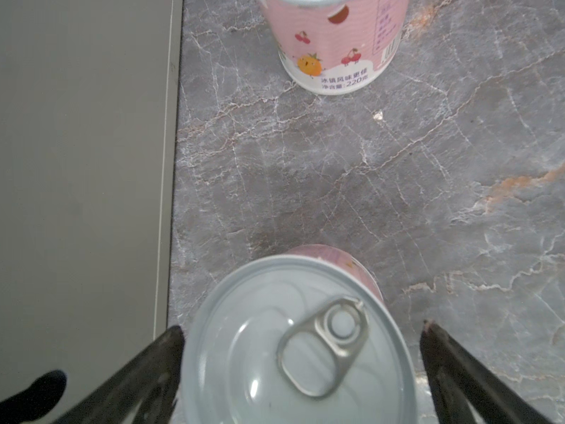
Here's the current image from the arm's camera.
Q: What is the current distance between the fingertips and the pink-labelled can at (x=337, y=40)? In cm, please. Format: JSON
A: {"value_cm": 11.7}
